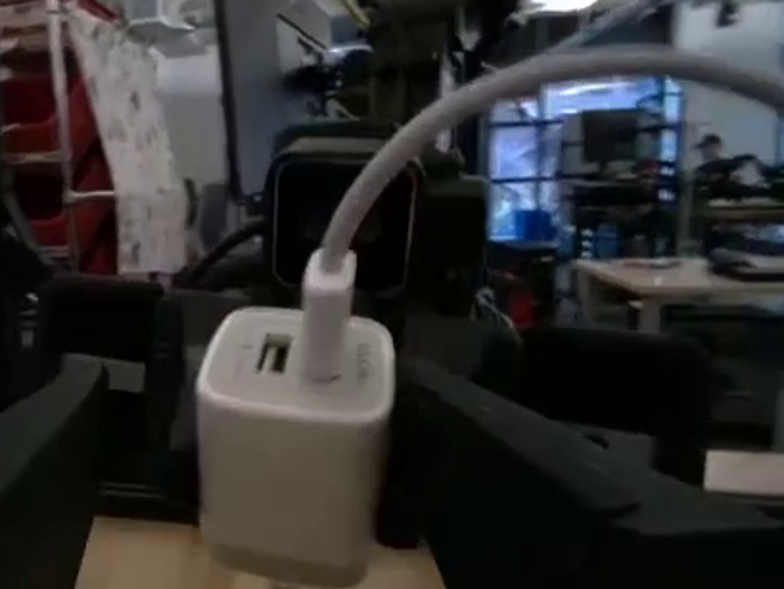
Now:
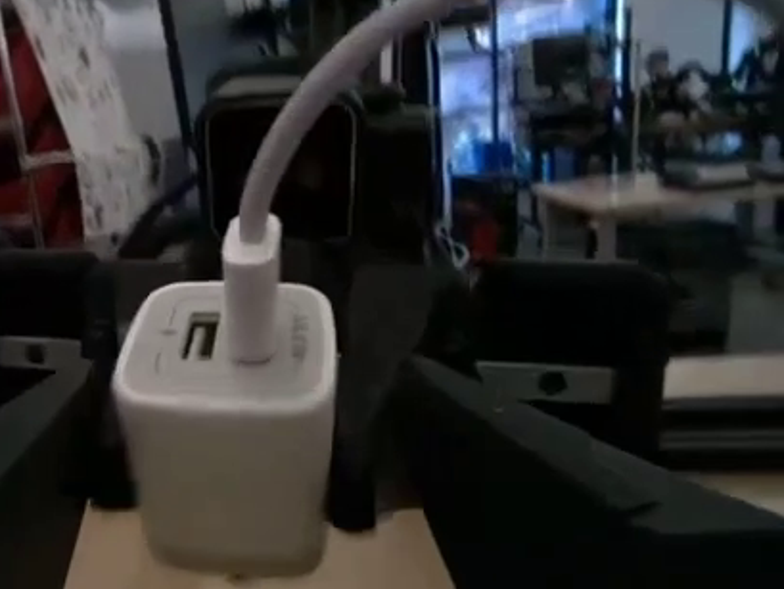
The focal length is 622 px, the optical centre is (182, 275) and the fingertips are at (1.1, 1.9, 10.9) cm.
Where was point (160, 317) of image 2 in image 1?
[238, 333]
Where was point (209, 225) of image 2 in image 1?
[271, 267]
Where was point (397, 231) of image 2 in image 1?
[446, 292]
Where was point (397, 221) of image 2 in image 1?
[447, 281]
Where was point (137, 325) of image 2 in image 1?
[217, 338]
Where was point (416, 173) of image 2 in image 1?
[469, 237]
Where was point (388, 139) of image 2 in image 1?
[444, 203]
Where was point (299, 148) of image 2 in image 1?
[377, 199]
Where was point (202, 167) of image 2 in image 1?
[266, 214]
